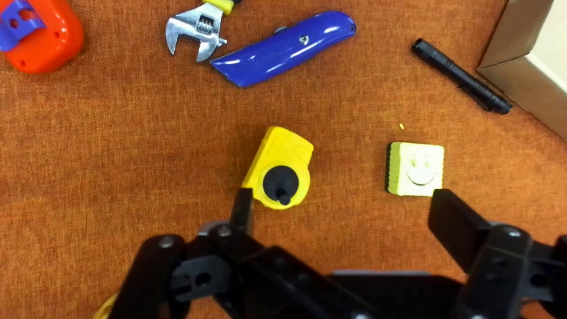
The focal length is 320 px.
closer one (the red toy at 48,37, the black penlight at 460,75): the red toy
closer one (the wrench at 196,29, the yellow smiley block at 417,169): the wrench
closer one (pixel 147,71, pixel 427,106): pixel 147,71
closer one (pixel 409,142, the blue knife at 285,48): the blue knife at 285,48
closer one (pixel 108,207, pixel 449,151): pixel 108,207
